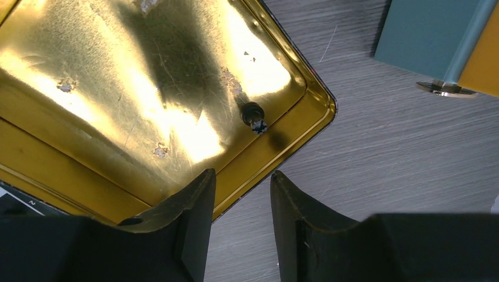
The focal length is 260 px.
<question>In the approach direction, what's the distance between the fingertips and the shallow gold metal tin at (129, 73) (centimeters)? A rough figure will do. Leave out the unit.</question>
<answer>7</answer>
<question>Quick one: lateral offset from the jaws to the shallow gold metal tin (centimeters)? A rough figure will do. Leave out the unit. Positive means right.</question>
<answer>-8</answer>
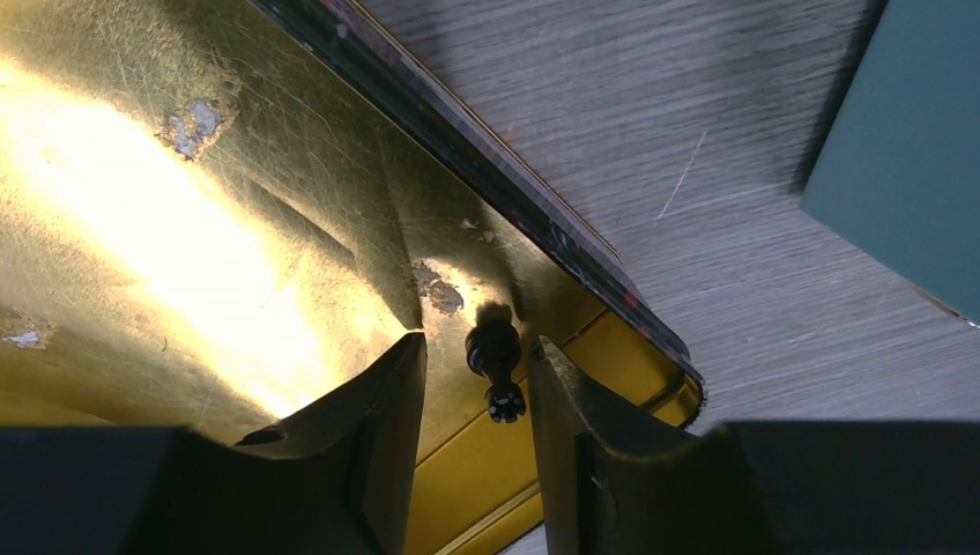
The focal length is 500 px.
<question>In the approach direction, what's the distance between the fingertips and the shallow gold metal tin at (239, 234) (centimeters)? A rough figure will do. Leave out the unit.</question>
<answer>1</answer>
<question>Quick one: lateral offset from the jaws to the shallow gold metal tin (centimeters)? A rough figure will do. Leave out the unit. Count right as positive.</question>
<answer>-6</answer>
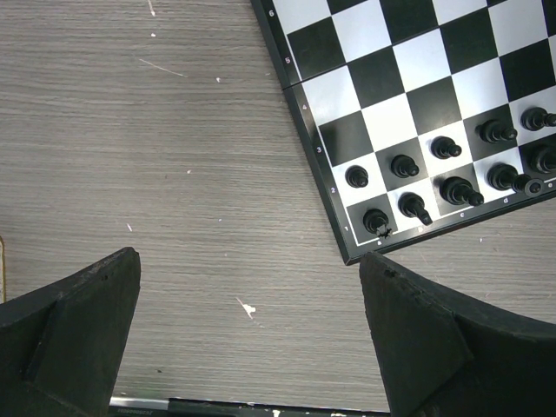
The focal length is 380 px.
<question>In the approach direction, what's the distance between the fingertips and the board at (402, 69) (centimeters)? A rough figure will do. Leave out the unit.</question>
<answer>15</answer>
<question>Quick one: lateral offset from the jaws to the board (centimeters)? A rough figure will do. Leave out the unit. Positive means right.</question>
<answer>10</answer>
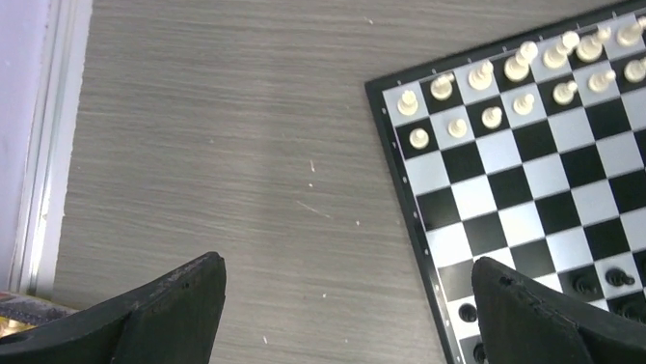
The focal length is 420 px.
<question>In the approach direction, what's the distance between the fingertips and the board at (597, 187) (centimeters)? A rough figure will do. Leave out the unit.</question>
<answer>16</answer>
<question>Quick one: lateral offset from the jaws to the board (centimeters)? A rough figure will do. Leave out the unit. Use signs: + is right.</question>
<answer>21</answer>
